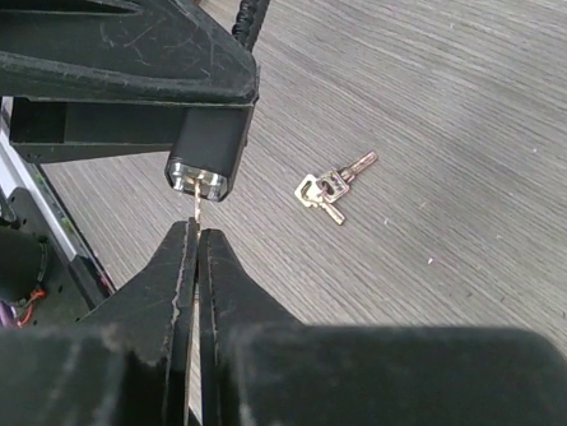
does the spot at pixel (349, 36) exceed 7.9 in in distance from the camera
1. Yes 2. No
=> 1. Yes
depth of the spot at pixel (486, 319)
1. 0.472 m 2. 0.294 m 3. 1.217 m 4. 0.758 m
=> 2. 0.294 m
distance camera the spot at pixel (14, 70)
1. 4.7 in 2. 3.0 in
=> 1. 4.7 in
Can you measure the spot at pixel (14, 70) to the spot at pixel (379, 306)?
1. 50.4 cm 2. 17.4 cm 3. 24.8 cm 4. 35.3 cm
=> 3. 24.8 cm
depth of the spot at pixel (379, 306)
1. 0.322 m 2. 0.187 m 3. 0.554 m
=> 1. 0.322 m
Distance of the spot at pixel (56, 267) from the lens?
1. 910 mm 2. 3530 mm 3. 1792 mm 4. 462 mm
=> 4. 462 mm
